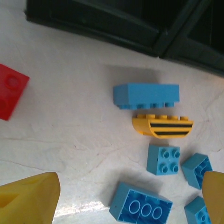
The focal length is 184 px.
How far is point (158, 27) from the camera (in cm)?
16.3
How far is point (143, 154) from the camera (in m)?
0.21
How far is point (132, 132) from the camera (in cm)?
20.4
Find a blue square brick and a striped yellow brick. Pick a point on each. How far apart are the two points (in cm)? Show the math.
Blue square brick: pixel (163, 159), depth ≈ 20.3 cm
Striped yellow brick: pixel (163, 127), depth ≈ 18.6 cm
Gap across the image ≈ 3.7 cm
Depth gap = 20.3 - 18.6 = 1.7 cm
Distance = √(gap across the image² + depth gap²) = √(3.7² + 1.7²) = 4.1 cm
